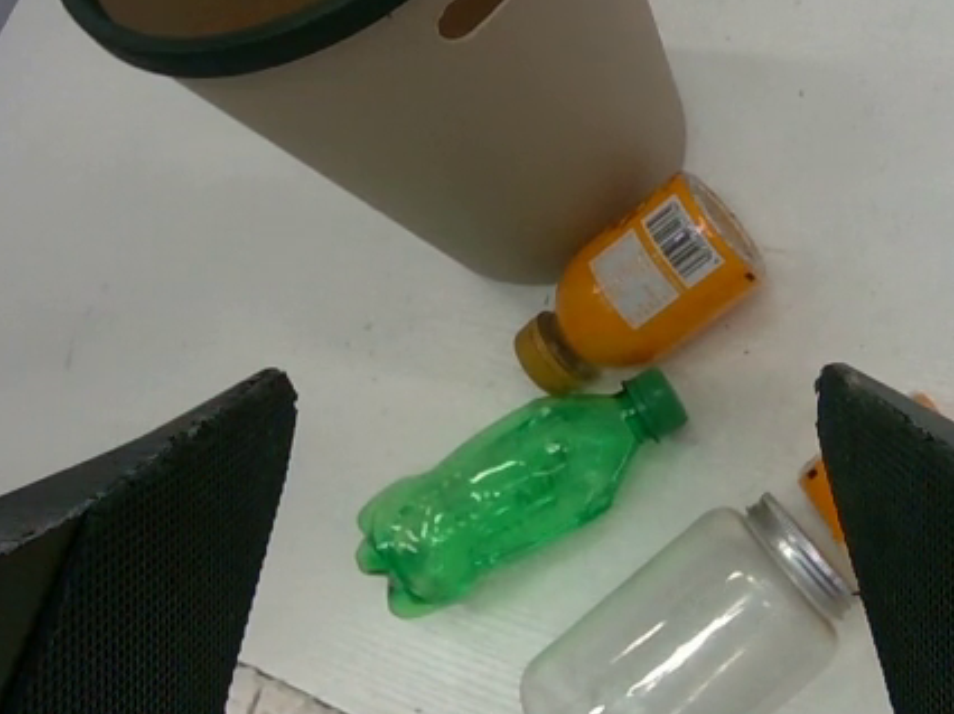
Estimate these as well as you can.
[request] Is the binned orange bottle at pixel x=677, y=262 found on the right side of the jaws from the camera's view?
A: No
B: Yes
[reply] B: Yes
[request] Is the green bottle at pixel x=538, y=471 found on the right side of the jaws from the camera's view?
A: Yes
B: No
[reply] B: No
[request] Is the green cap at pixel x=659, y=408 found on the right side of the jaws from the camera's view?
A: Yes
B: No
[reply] A: Yes
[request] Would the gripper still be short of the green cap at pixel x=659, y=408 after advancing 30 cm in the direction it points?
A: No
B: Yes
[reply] A: No
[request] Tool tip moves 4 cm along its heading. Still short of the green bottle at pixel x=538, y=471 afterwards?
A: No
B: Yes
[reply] B: Yes
